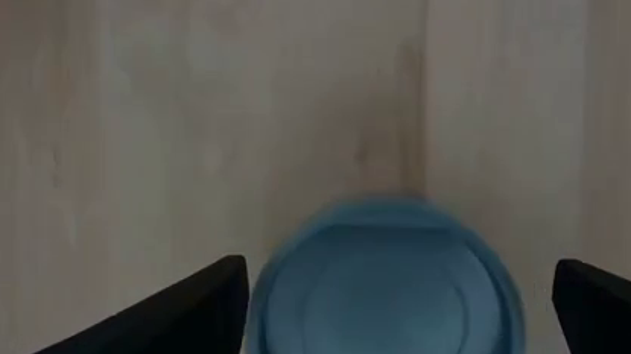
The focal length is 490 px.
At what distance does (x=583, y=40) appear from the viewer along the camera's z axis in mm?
137

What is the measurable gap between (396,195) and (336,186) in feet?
0.058

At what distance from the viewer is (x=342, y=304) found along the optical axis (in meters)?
0.119

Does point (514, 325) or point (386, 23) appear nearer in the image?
point (514, 325)

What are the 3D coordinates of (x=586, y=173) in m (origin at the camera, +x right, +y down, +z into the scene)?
(0.080, -0.001, 0.138)

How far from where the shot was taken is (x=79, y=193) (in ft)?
0.493

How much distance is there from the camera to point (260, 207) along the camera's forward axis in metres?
0.146

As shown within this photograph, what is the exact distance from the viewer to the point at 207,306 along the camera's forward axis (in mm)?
84

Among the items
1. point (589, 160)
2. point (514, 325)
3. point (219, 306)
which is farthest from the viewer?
point (589, 160)

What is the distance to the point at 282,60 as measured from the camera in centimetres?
14.4

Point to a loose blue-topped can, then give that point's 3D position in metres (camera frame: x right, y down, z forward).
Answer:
[386, 324], at (0.018, 0.036, 0.118)

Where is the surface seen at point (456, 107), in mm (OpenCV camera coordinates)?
(41, -20, 141)

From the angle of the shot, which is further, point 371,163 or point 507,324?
point 371,163

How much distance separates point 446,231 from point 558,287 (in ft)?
0.096

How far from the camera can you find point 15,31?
150 mm

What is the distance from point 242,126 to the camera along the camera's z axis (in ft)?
0.479

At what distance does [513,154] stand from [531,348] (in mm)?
60

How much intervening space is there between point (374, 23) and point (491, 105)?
0.135 feet
